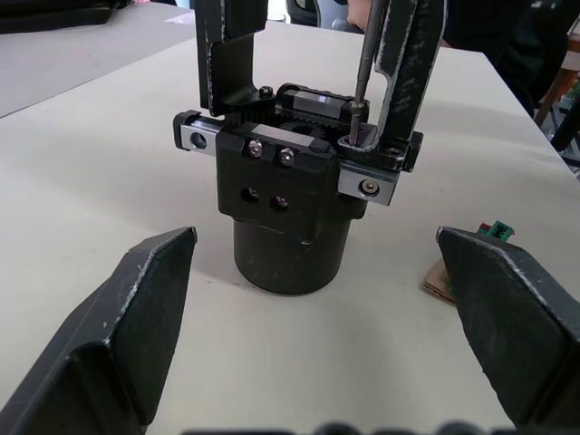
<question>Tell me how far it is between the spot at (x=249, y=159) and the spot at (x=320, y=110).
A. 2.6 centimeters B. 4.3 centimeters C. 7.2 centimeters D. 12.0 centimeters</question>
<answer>B</answer>
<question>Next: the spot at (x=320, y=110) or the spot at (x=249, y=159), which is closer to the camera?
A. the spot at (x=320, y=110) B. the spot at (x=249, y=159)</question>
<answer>B</answer>
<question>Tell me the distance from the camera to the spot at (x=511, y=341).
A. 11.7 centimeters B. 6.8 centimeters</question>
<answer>B</answer>
